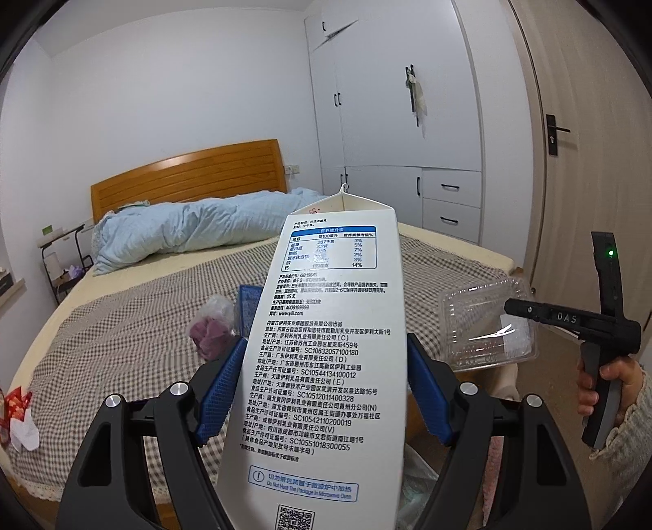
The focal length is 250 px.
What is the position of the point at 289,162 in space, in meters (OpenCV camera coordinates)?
(-0.322, -1.081, 2.243)

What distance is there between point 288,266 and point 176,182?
2.113 metres

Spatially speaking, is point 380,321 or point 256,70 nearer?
point 380,321

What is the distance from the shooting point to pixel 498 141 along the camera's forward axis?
2.986ft

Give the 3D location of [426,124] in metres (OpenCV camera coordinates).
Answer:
(0.629, -0.909, 1.227)

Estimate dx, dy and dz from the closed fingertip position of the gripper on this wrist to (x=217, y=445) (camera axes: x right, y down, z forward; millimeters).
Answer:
(-134, 185, 116)

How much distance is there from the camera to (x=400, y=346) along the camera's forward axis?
0.306 feet

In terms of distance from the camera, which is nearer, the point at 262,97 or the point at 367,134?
the point at 367,134

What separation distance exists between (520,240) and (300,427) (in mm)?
1387

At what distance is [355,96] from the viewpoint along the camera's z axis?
164.3cm

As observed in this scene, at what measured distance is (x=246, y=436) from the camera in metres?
0.079

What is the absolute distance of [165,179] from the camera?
165.7 centimetres

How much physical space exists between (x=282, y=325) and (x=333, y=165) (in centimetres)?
235.8

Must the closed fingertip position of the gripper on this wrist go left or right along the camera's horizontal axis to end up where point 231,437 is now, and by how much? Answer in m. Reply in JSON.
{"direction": "left", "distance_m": 0.036}

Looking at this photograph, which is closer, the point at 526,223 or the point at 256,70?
the point at 526,223

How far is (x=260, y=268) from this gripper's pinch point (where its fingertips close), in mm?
667

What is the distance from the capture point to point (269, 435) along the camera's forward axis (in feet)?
0.258

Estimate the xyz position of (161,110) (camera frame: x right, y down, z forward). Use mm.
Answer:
(-1383, -1407, 1470)

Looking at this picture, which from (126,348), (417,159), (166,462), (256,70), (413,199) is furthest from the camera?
(256,70)

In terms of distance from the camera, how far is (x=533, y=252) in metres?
0.937

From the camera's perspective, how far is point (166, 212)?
1.071 metres

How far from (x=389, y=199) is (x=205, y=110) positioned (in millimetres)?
1771

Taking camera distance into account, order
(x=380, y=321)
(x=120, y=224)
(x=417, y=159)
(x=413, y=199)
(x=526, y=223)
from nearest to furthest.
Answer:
(x=380, y=321) < (x=526, y=223) < (x=120, y=224) < (x=417, y=159) < (x=413, y=199)

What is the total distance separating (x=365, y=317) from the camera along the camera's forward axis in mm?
105

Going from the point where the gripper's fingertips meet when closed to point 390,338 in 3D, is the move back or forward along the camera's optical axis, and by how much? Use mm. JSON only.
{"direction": "back", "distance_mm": 34}

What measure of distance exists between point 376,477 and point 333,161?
7.939 feet

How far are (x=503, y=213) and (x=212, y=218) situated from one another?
1436 millimetres
